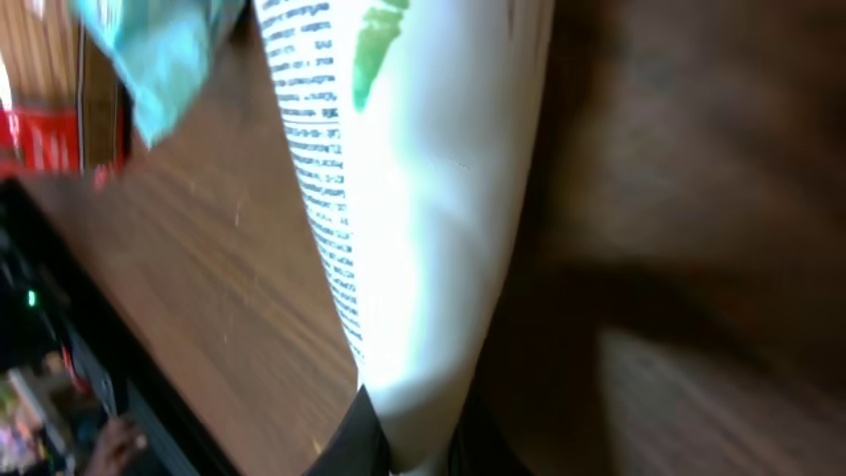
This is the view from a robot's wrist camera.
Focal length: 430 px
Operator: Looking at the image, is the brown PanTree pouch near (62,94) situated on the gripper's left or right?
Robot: Left
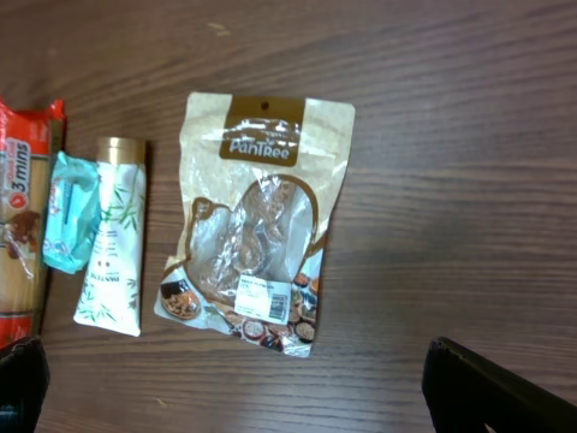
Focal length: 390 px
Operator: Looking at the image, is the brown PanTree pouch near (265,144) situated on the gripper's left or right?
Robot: Right
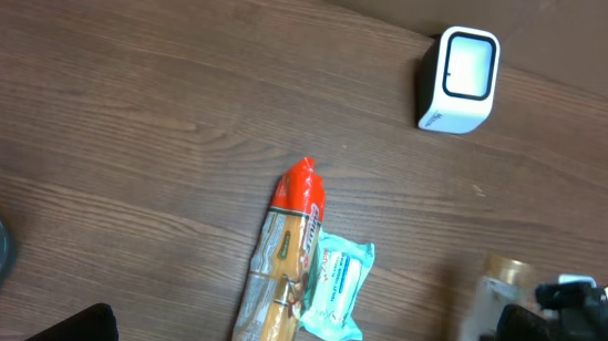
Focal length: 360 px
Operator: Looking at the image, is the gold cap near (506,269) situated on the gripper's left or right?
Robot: Right
